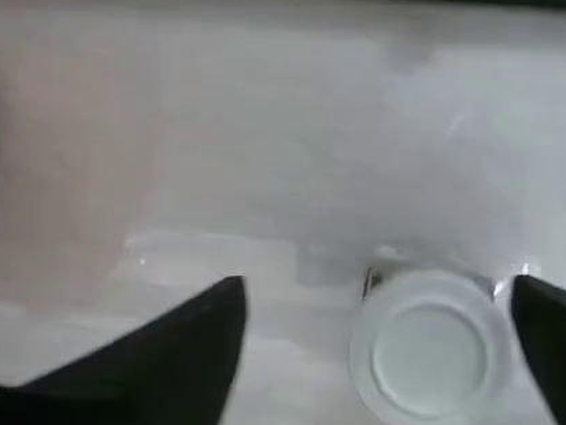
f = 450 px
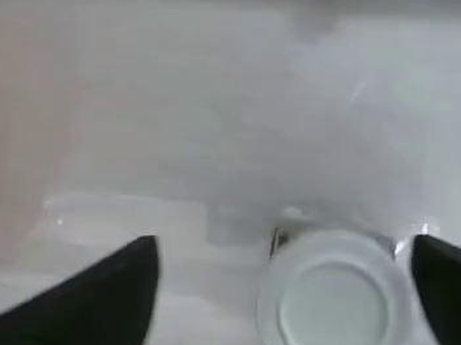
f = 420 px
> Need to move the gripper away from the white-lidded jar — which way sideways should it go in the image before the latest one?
left
